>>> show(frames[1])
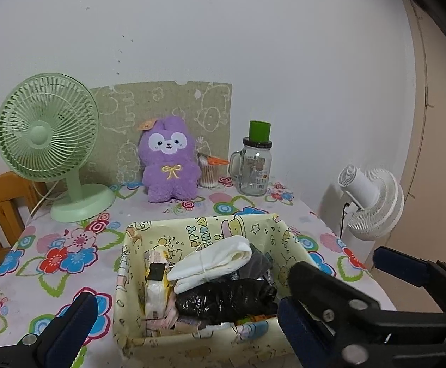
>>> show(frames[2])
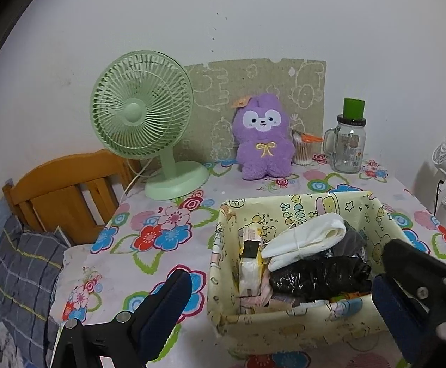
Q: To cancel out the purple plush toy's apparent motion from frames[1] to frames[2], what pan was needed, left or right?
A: right
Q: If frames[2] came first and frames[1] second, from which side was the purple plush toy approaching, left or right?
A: right
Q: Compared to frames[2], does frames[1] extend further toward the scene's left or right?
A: right
